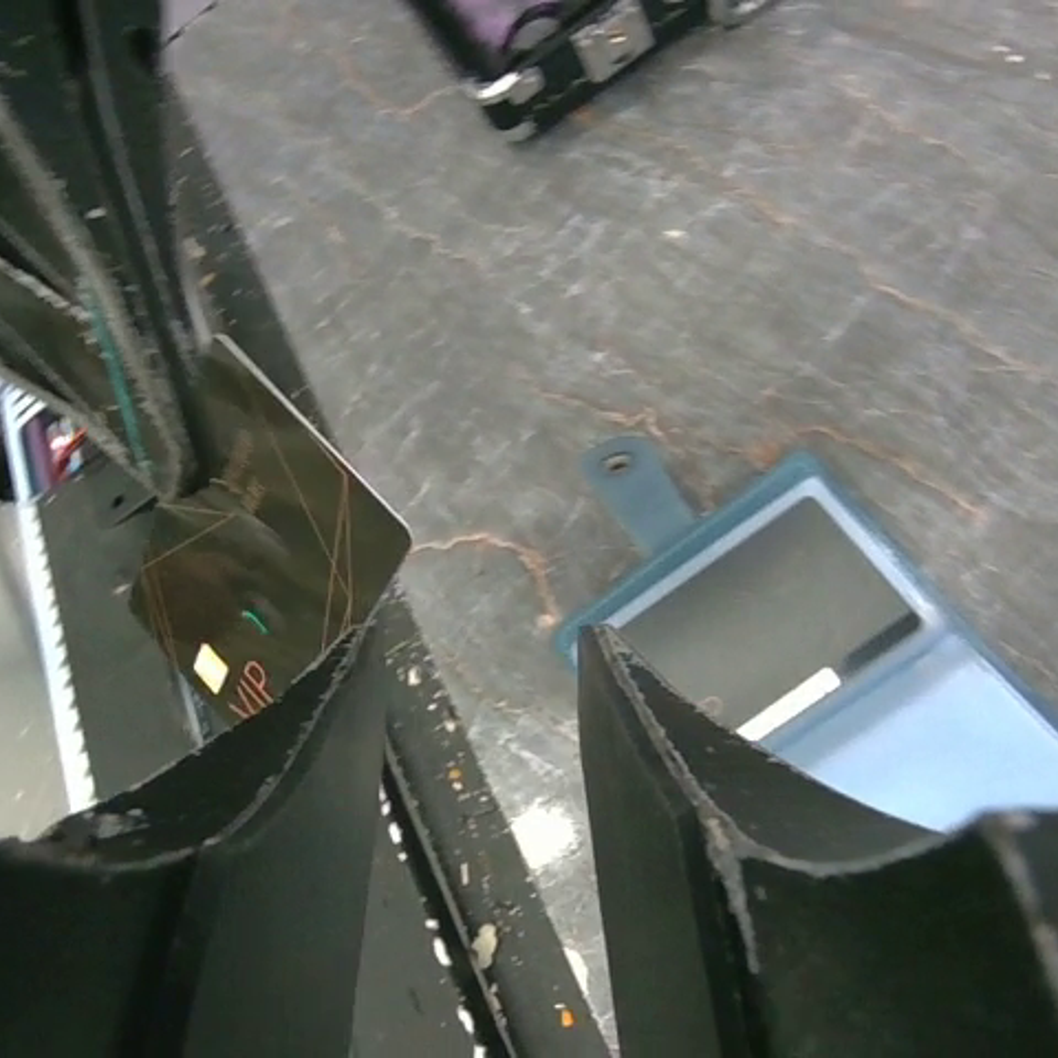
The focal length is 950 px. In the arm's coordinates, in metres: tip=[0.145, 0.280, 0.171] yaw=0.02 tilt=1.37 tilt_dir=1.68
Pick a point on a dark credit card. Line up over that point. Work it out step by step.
Dark credit card: at (276, 552)
Going straight down, the gripper lands at: (703, 814)
Error right in the image ≈ -0.044 m
Error up in the image ≈ 0.026 m
Image right, in the arm's axes = (cos(yaw), sin(yaw)) = (cos(0.02), sin(0.02)) = (1.000, 0.020)
Image up, in the arm's axes = (-sin(yaw), cos(yaw)) = (-0.020, 1.000)
Move = error right × image right + error up × image up = -0.044 × (1.000, 0.020) + 0.026 × (-0.020, 1.000) = (-0.045, 0.025) m
Target = tip + move = (0.145, 0.280) + (-0.045, 0.025) = (0.100, 0.305) m
Distance to move = √((-0.045)² + 0.025²) = 0.051 m
Lined up before moving (within 0.02 m)? 0.051 ≥ 0.02, so no
